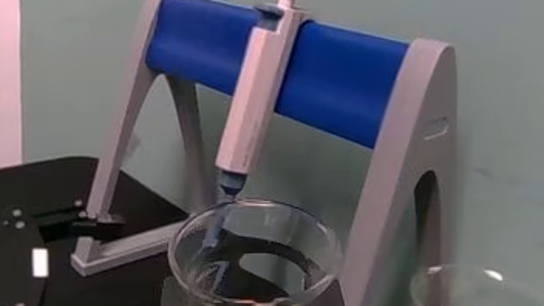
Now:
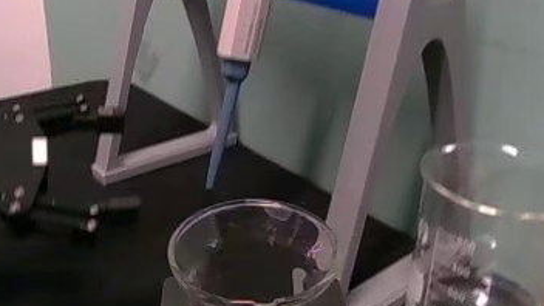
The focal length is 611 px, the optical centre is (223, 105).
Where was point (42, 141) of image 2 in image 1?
[43, 252]
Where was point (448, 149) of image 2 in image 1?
[433, 270]
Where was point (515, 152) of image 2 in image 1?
[499, 278]
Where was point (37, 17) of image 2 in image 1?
[13, 85]
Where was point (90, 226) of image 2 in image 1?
out of view
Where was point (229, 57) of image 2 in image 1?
[228, 169]
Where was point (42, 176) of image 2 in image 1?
[42, 290]
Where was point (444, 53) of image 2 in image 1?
[435, 184]
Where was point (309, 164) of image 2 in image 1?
hidden
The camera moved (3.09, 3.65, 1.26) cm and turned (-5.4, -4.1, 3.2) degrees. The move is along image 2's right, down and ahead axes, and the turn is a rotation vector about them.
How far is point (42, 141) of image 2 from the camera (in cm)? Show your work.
In image 1: (43, 252)
Lens distortion: small
Corrected for the turn = (43, 252) rotated by (5.4, 4.1, -3.2) degrees = (99, 198)
Disparity in x = 99 - 42 = 57 px
Pixels from centre = 99 - 223 = -124 px
Depth = (focal length * move right - pixels from centre * move ahead) / disparity = (611 * 3.09 - (-124) * 1.26) / 57 = (1887.99 - (-156.24)) / 57 = 2044.23 / 57 = 35.9 cm
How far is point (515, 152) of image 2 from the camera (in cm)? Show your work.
In image 1: (499, 278)
Lens distortion: small
Corrected for the turn = (499, 278) rotated by (5.4, 4.1, -3.2) degrees = (555, 205)
Disparity in y = 205 - 152 = 53 px
Pixels from centre = 205 - 105 = 100 px
Depth = (focal length * move down - pixels from centre * move ahead) / disparity = (611 * 3.65 - 100 * 1.26) / 53 = (2230.15 - 126) / 53 = 2104.15 / 53 = 39.7 cm
